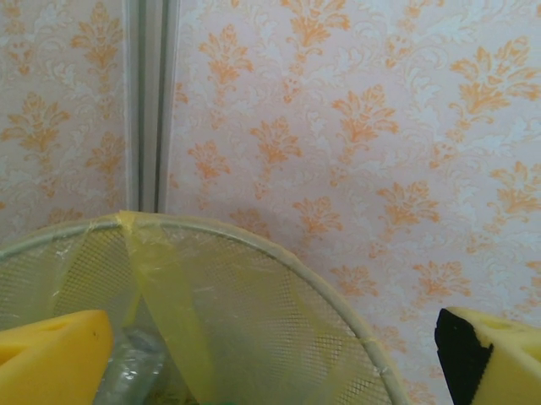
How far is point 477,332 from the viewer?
0.245 ft

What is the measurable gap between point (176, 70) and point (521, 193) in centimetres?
34.0

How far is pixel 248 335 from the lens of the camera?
26.4 centimetres

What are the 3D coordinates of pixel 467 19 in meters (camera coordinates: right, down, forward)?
(0.139, -0.126, 0.226)

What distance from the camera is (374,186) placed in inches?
12.60

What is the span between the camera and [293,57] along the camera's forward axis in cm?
29.2

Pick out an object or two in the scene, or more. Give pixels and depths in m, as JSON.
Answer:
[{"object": "bin", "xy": [254, 241], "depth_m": 0.231}]

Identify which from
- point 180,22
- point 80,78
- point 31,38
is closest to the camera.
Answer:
point 31,38

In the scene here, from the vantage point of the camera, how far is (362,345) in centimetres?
19.4

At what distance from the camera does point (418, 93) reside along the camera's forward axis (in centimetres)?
26.2

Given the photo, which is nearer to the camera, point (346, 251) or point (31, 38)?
point (31, 38)

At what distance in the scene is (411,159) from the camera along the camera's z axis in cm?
29.2

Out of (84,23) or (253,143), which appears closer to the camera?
(84,23)

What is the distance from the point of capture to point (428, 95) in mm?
260

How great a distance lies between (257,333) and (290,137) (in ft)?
0.613

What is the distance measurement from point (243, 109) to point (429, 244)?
0.755ft

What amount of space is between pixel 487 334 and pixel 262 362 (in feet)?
0.722

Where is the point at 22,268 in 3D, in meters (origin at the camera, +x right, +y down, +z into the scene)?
(-0.139, 0.037, 0.188)
